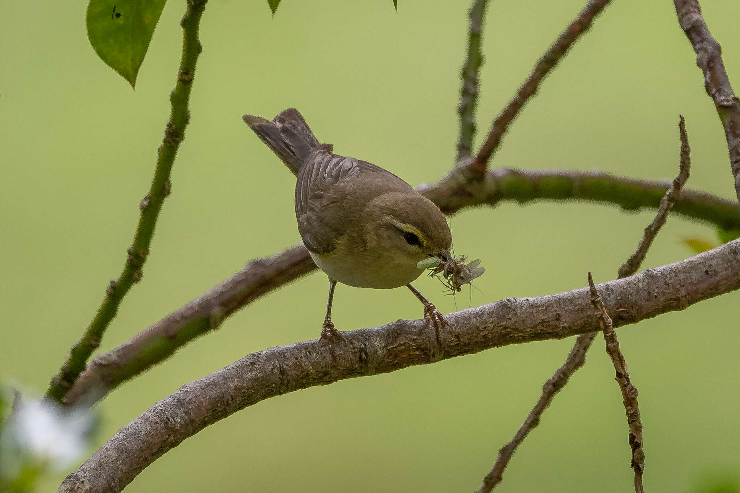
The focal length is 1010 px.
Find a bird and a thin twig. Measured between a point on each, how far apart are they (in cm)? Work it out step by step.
Bird: at (355, 215), depth ≈ 38.8 cm
Thin twig: at (587, 338), depth ≈ 33.7 cm
Gap across the image ≈ 8.9 cm
Depth gap = 38.8 - 33.7 = 5.1 cm
Straight-line distance = √(gap across the image² + depth gap²) = √(8.9² + 5.1²) = 10.3 cm
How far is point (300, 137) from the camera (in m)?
0.439
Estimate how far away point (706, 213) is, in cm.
43.9
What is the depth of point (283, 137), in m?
0.439
